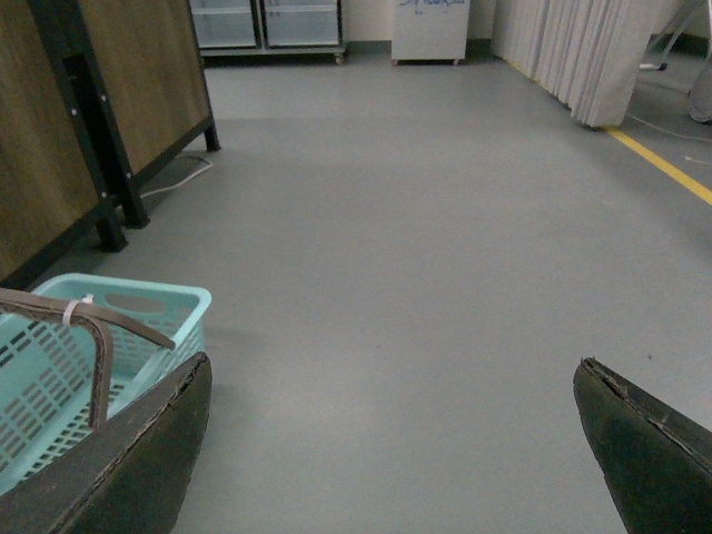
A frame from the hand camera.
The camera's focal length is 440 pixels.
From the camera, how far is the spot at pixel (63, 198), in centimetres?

Approximately 96 cm

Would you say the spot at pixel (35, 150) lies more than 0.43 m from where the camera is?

Yes

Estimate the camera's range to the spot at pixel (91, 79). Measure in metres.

Approximately 1.02 m

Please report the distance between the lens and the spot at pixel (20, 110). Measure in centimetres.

Approximately 84 cm

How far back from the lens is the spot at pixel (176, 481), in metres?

Approximately 0.08 m

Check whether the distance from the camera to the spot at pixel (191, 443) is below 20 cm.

Yes

